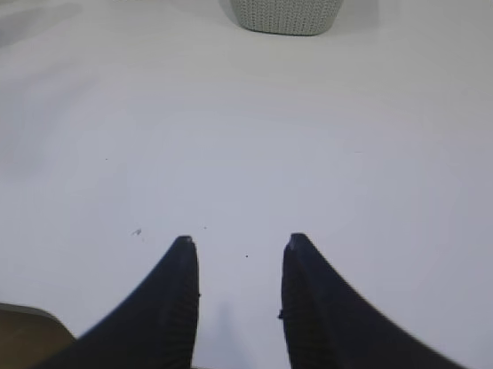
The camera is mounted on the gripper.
what sideways move puts the gripper in line with the basket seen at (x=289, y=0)? Answer: 66 millimeters right.
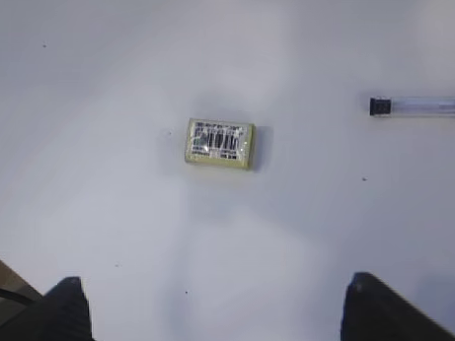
what sideways move puts the gripper in line with the eraser? Answer: 6 millimeters right.
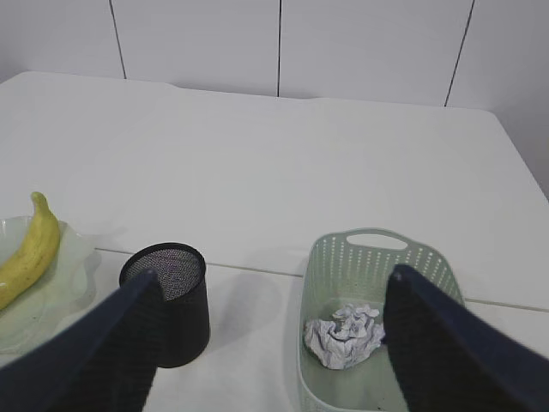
what sideways move puts the gripper in line with the basket seen at (x=377, y=249)? Answer: 128 millimeters right.
